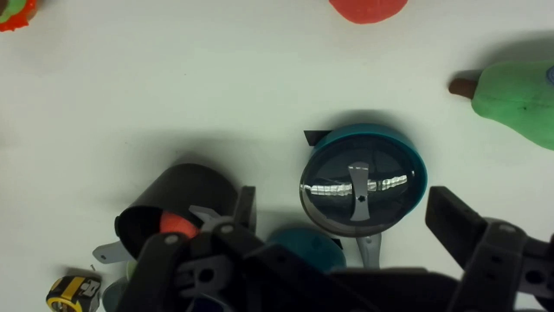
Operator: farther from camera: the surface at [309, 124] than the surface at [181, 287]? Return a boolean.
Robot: true
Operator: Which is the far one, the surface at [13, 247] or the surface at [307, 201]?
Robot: the surface at [13, 247]
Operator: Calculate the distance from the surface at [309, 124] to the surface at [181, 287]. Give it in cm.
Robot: 22.2 cm
